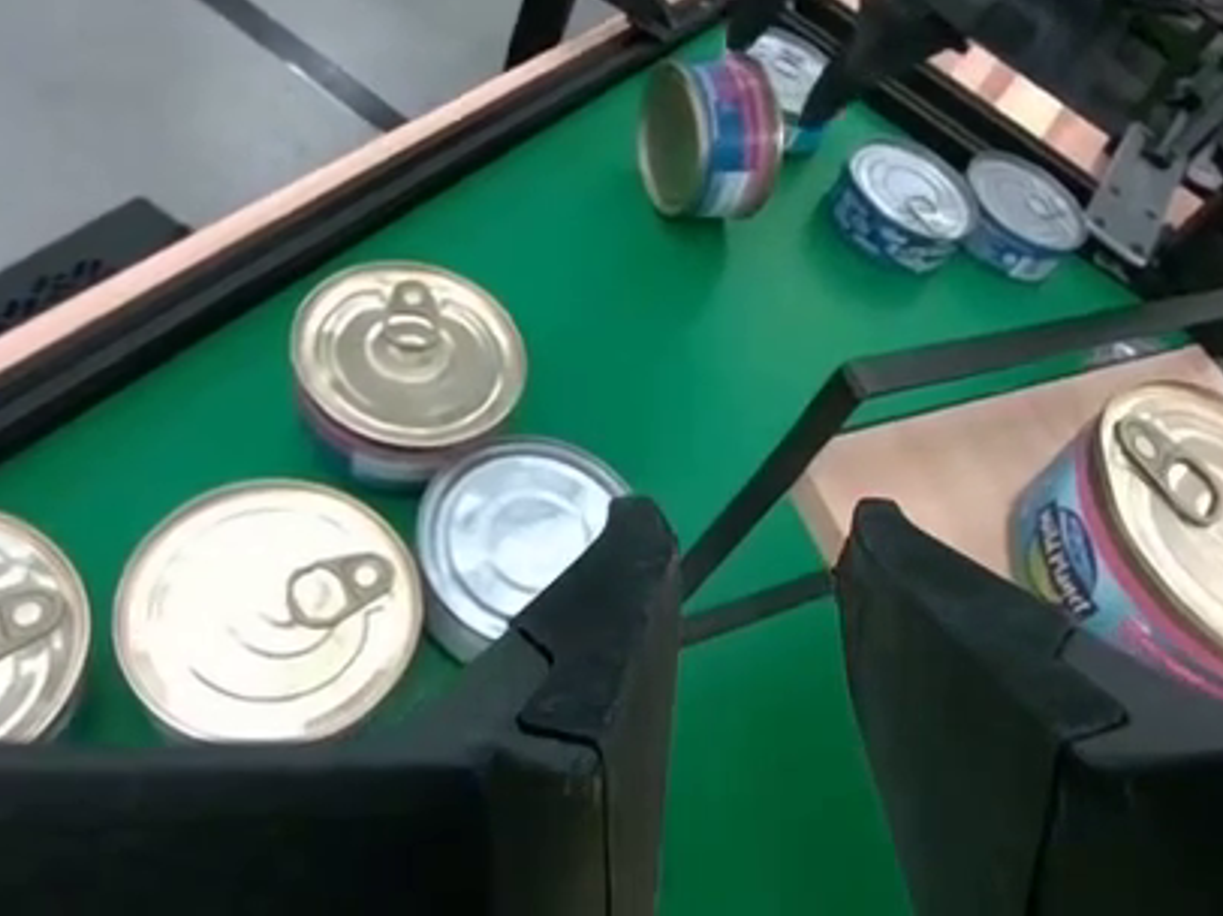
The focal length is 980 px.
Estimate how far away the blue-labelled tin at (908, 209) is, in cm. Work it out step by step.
Physical size ~ 8.1 cm
Edge pixels: (842, 176), (963, 237)
Apparent size = sqrt((963 - 842)**2 + (237 - 176)**2) = 136 px
Depth = focal length * physical size / apparent size = 980 * 8.1 / 136 = 58.4 cm
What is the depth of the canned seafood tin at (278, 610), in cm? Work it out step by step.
Physical size ~ 8.7 cm
Edge pixels: (115, 610), (420, 610)
Apparent size = 420 - 115 = 305 px
Depth = focal length * physical size / apparent size = 980 * 8.7 / 305 = 28.0 cm
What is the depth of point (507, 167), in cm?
51.6
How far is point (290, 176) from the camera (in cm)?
159.2
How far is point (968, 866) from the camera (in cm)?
7.1
